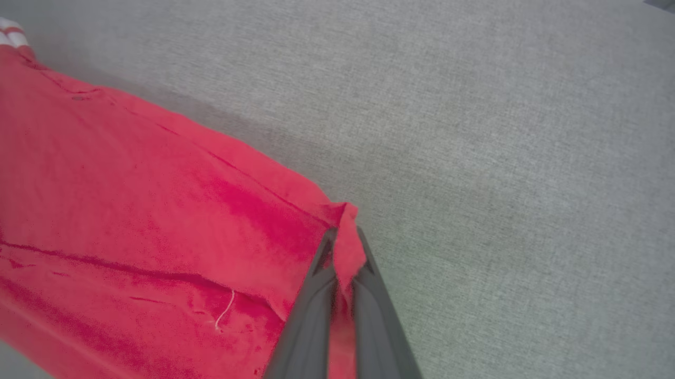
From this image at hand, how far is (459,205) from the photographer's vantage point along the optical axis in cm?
15.9

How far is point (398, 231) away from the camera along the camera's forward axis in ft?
0.52

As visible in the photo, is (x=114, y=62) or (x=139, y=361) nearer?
(x=139, y=361)

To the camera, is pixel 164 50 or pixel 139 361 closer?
pixel 139 361

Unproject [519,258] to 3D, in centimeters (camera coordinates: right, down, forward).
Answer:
(10.8, 4.2, 15.1)

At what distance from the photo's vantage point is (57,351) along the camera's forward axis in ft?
0.47

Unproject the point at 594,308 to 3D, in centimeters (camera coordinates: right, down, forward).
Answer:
(15.0, 7.1, 14.4)

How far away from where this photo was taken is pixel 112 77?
194 mm

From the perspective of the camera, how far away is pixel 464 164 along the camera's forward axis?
16.2cm

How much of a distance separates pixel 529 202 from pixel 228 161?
18.6cm

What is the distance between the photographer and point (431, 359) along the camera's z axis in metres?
0.15

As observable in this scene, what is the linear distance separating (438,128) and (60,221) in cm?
25.3

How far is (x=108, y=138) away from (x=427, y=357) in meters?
0.25

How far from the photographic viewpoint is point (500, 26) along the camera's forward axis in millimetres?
178

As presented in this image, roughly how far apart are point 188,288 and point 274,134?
0.11 metres

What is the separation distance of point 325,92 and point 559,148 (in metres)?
0.15

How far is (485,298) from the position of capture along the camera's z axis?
0.15 metres

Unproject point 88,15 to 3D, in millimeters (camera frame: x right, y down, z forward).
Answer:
(-209, -146, 206)

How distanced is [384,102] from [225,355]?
18.2 cm

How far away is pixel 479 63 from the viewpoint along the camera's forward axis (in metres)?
0.17
